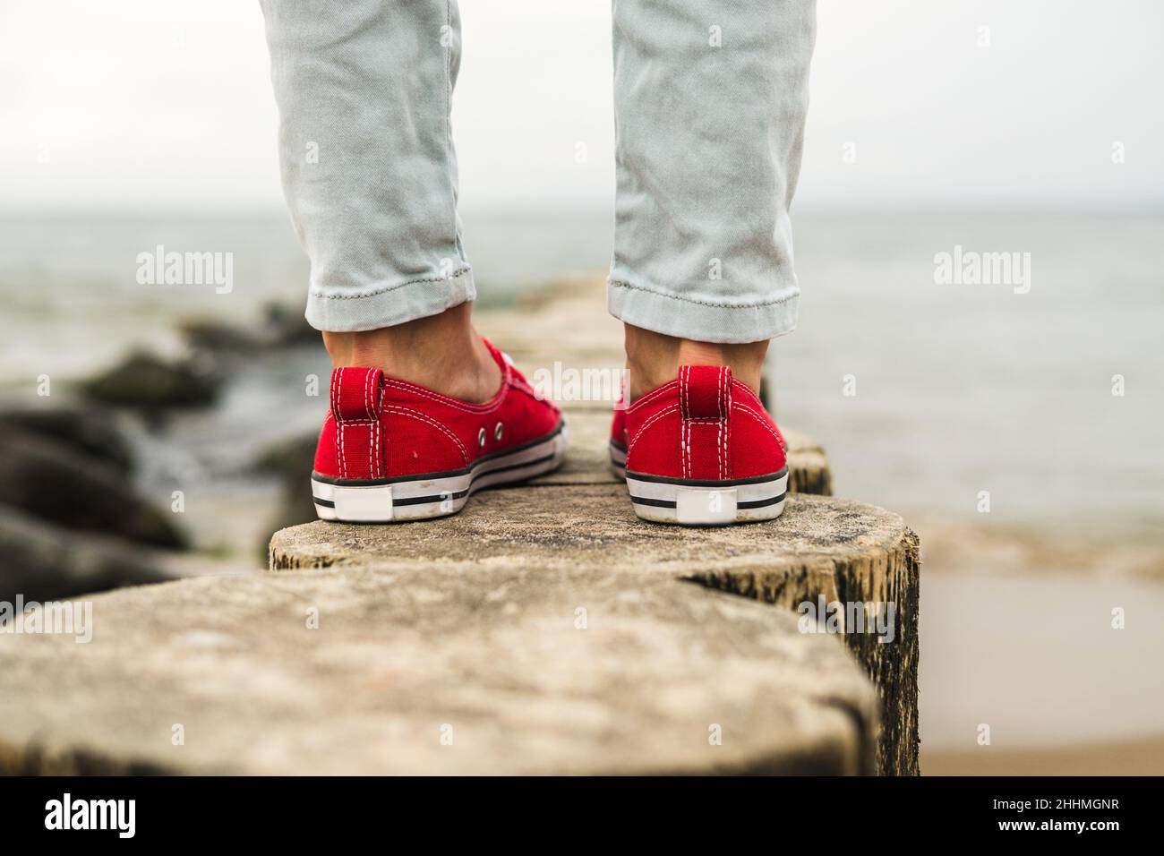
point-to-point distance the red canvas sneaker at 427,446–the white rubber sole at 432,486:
0.02 m
